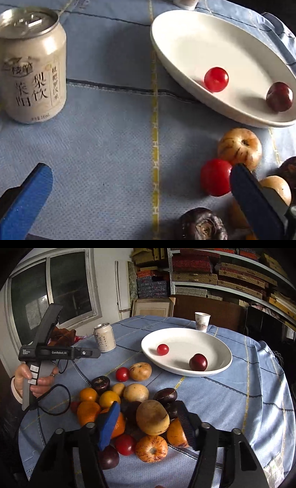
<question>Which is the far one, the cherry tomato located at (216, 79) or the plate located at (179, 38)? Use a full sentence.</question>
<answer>Comparing how far the cherry tomato located at (216, 79) and the plate located at (179, 38) are from the camera, the farther is the plate.</answer>
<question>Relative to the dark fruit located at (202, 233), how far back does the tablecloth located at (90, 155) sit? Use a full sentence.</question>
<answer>How much farther the tablecloth located at (90, 155) is than the dark fruit located at (202, 233) from the camera: 3.9 centimeters.</answer>
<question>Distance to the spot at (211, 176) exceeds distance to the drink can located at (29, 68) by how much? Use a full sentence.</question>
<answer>The camera's distance to the spot at (211, 176) is greater than its distance to the drink can located at (29, 68) by 3.6 centimeters.</answer>
